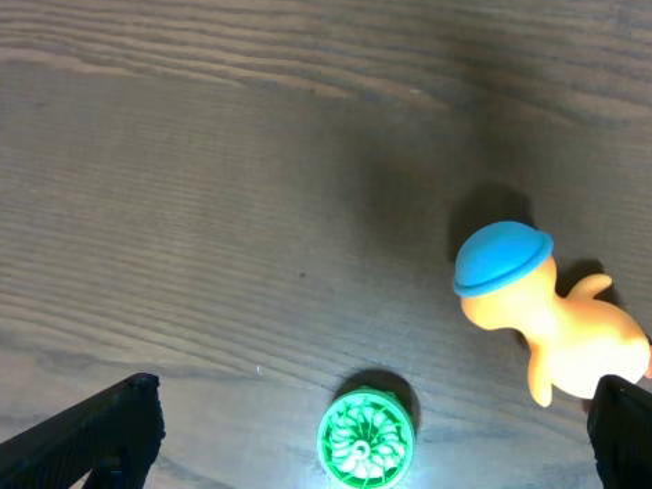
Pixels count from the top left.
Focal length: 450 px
distance from fingertips to the blue cap at <505, 251>: 13.8 cm.
